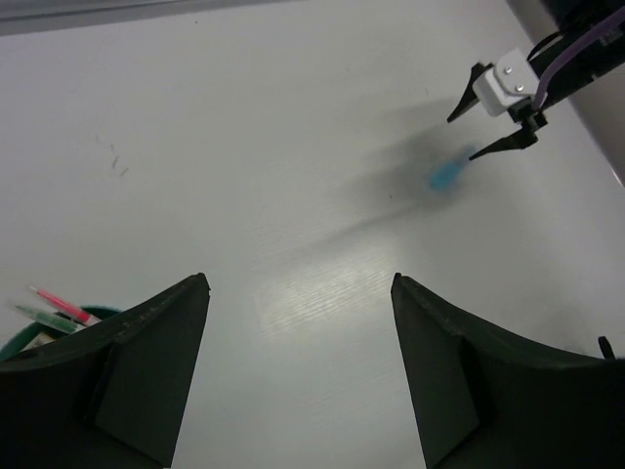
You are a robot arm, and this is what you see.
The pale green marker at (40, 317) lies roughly 270 millimeters from the fingertips.
